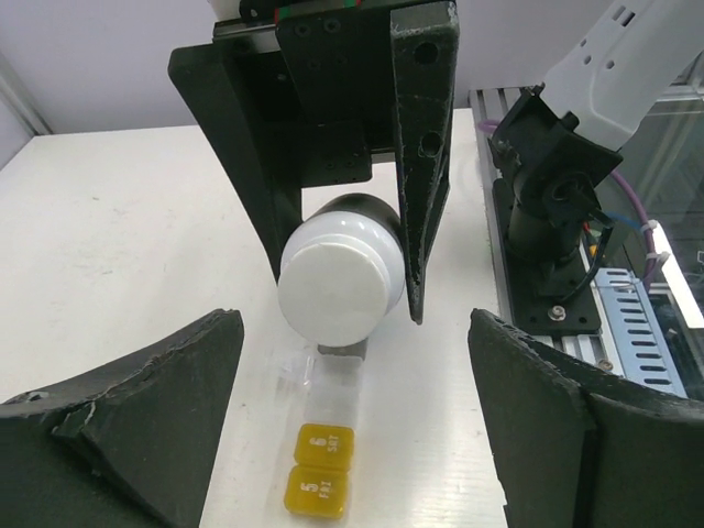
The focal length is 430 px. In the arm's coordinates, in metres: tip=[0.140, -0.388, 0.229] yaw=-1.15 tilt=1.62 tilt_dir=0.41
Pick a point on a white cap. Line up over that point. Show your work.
White cap: at (341, 281)
Going straight down, the gripper lands at: (352, 320)
Gap right in the picture: about -0.002 m
Gap up in the picture: about 0.008 m
Picture right, in the arm's axes = (cos(yaw), sin(yaw)) = (cos(-1.15), sin(-1.15)) = (0.408, -0.913)
Picture up, in the arm's axes = (-sin(yaw), cos(yaw)) = (0.913, 0.408)
Move = gap right * picture right + gap up * picture up = -0.002 * (0.408, -0.913) + 0.008 * (0.913, 0.408) = (0.006, 0.005) m
Target = tip + move = (0.140, -0.388) + (0.006, 0.005) = (0.146, -0.383) m
Length of the move = sqrt(0.006^2 + 0.005^2) = 0.008 m
Lined up before the move (within 0.02 m)? 0.008 < 0.02, so yes
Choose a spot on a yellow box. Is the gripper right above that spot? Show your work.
Yellow box: at (316, 492)
Going straight down, the gripper lands at: (352, 320)
Gap right in the picture: about -0.050 m
Gap up in the picture: about -0.006 m
Picture right, in the arm's axes = (cos(yaw), sin(yaw)) = (cos(-1.15), sin(-1.15)) = (0.408, -0.913)
Picture up, in the arm's axes = (-sin(yaw), cos(yaw)) = (0.913, 0.408)
Move = gap right * picture right + gap up * picture up = -0.050 * (0.408, -0.913) + (-0.006) * (0.913, 0.408) = (-0.026, 0.043) m
Target = tip + move = (0.140, -0.388) + (-0.026, 0.043) = (0.114, -0.345) m
Length of the move = sqrt((-0.026)^2 + 0.043^2) = 0.050 m
Lined up (within 0.02 m)? 0.050 >= 0.02, so no
